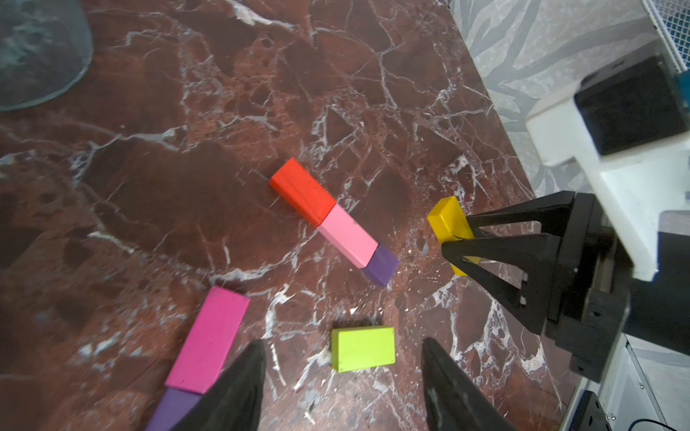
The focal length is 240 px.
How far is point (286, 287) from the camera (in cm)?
21.2
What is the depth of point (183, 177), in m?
0.196
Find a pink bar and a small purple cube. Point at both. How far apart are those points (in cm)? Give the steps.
Pink bar: pixel (197, 367), depth ≈ 16.0 cm
Small purple cube: pixel (382, 267), depth ≈ 24.6 cm
Difference in the image plane ≈ 14.3 cm
Depth difference = 24.6 - 16.0 = 8.6 cm
Distance = √(difference in the image plane² + depth difference²) = √(14.3² + 8.6²) = 16.7 cm
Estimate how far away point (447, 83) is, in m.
0.421
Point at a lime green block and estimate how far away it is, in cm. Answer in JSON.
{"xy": [362, 346], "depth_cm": 21.7}
